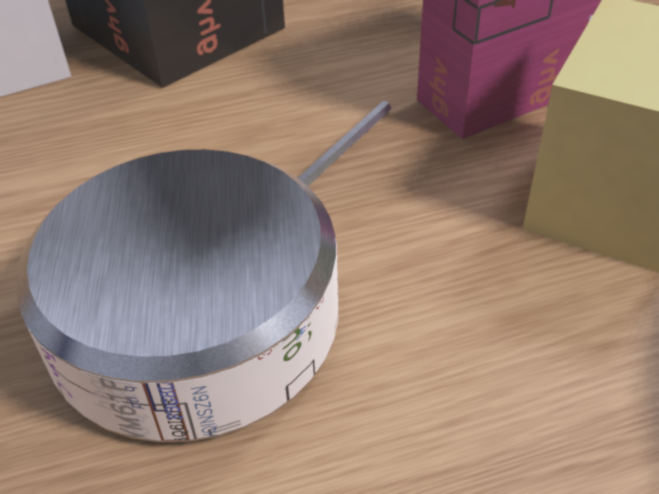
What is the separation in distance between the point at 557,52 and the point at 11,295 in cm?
20.6

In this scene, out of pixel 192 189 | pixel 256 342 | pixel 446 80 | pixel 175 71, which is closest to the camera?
pixel 256 342

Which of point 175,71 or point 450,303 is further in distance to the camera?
point 175,71

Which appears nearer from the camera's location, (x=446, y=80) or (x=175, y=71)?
(x=446, y=80)

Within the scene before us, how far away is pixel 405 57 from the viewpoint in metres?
0.33

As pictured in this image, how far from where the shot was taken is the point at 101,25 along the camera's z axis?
1.086 feet

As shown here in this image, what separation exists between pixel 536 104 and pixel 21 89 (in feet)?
0.68

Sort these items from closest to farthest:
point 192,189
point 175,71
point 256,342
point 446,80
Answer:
point 256,342 → point 192,189 → point 446,80 → point 175,71

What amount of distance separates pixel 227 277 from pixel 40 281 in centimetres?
4.8

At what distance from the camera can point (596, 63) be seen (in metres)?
0.22

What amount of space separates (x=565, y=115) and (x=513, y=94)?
7.0cm

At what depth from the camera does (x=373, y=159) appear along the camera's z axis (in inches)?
11.13

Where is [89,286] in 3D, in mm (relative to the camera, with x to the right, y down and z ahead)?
(-60, 10, 195)

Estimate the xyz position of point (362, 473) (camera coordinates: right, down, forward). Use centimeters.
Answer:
(0.8, 5.7, 19.5)

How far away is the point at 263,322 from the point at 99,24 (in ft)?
0.67

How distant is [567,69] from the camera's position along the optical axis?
22.1 cm

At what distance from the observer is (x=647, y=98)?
0.21m

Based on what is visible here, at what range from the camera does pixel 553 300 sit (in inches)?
9.19

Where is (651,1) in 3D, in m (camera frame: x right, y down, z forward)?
(0.149, -0.114, 0.358)

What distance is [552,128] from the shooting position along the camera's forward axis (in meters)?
0.23

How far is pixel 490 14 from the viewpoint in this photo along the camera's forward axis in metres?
0.26

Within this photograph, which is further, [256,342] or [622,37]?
[622,37]
